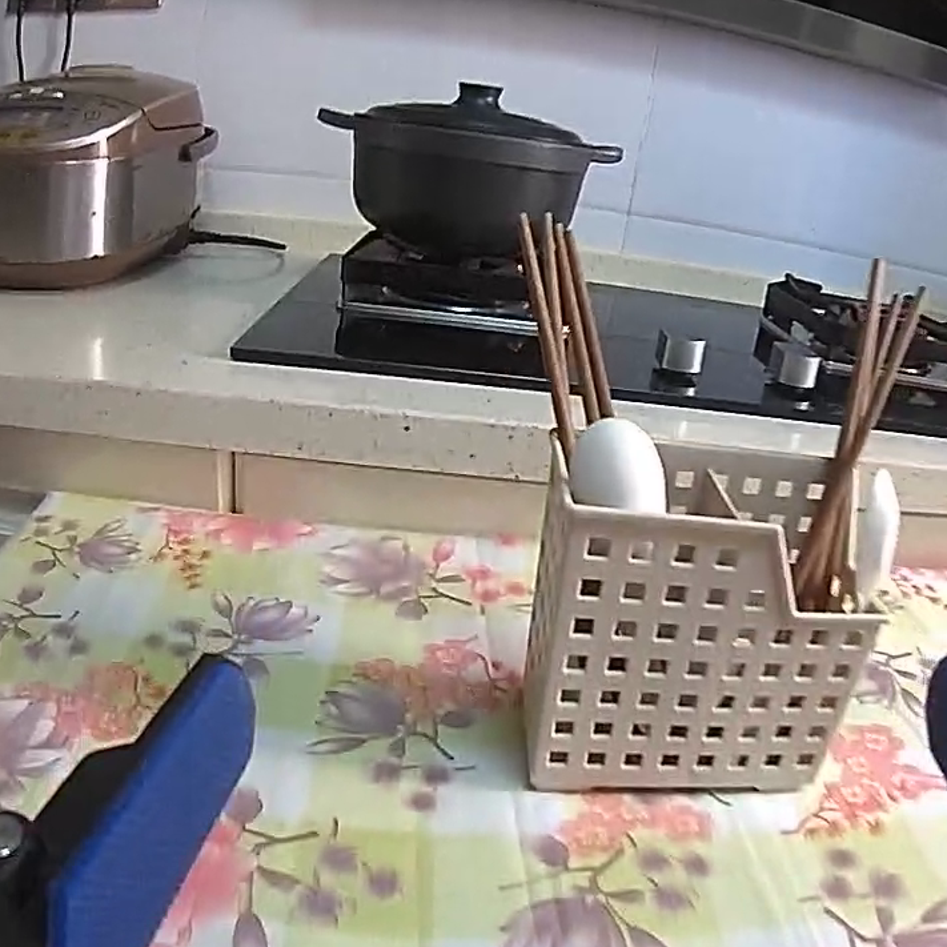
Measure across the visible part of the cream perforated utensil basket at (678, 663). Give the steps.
Physical size ≈ 15.8 cm
Edges: (699, 787), (710, 450)
Size in the image = √((710 − 699)² + (787 − 450)²) = 337 px
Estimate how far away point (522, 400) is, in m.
0.57
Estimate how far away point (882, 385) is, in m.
0.38
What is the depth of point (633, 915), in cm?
28.6
